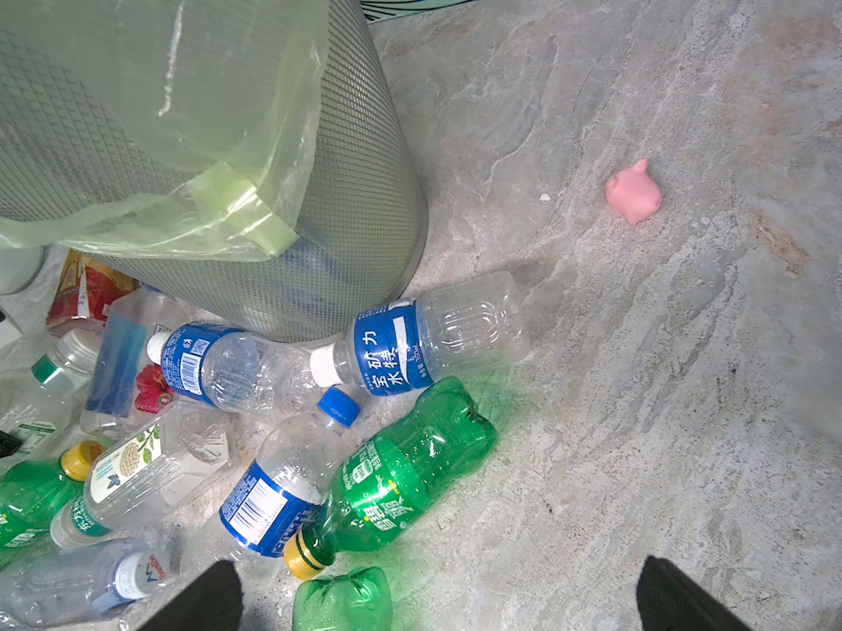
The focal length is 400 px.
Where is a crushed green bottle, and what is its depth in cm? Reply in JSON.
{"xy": [343, 608], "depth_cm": 24.8}
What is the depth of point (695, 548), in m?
0.246
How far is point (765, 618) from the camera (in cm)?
22.8
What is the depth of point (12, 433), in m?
0.401
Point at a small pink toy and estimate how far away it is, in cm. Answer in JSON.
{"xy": [633, 195], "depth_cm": 30.2}
